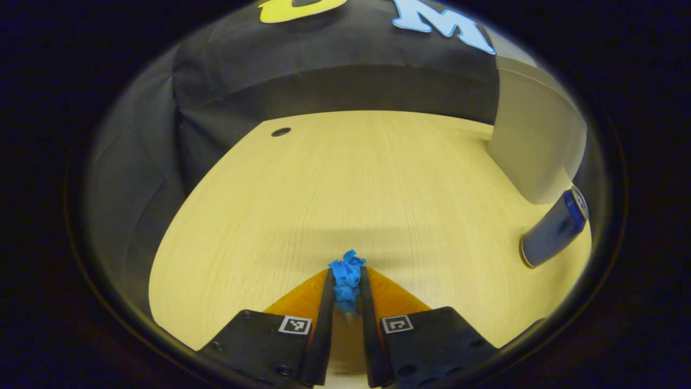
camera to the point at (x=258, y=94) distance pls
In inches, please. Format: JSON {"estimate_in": 18.7}
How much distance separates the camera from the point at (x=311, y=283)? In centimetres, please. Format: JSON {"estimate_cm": 11.0}
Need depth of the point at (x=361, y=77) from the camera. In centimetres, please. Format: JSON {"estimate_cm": 39.9}
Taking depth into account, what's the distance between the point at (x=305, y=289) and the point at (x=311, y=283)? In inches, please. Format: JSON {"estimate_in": 0.4}
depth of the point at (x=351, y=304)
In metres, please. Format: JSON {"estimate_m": 0.099}
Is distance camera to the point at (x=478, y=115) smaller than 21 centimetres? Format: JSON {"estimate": false}
